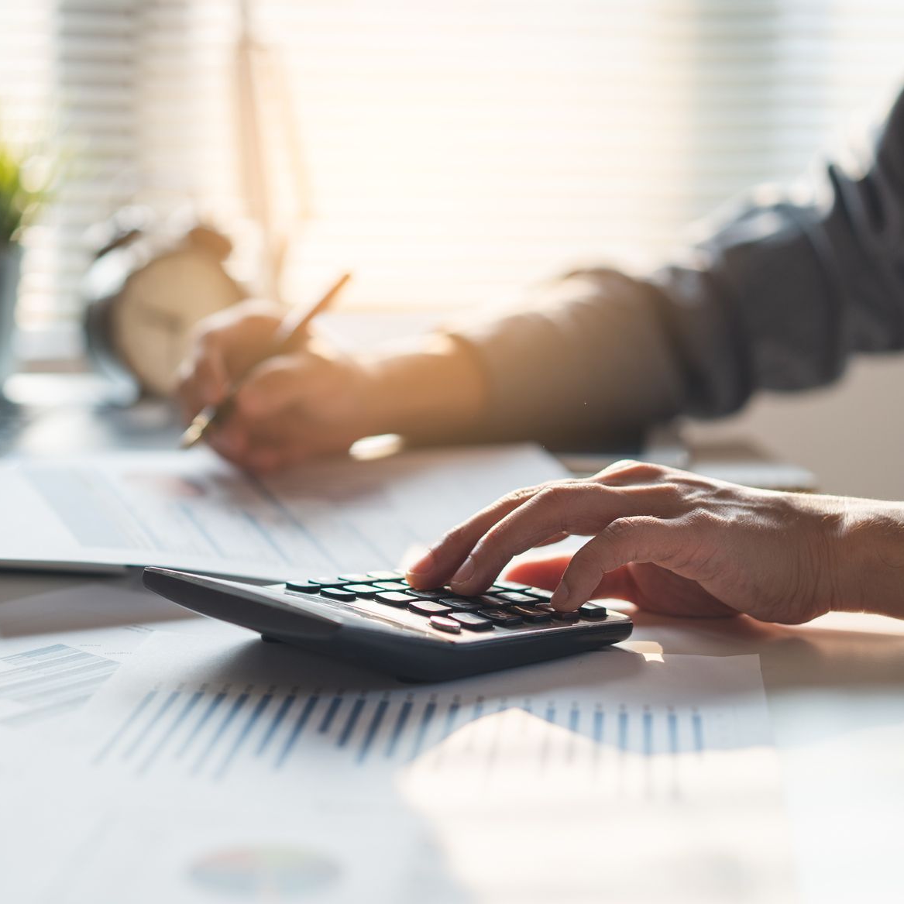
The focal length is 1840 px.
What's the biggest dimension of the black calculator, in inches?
6.6 inches
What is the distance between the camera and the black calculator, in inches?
24.6 inches
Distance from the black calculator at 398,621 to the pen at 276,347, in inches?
13.4 inches
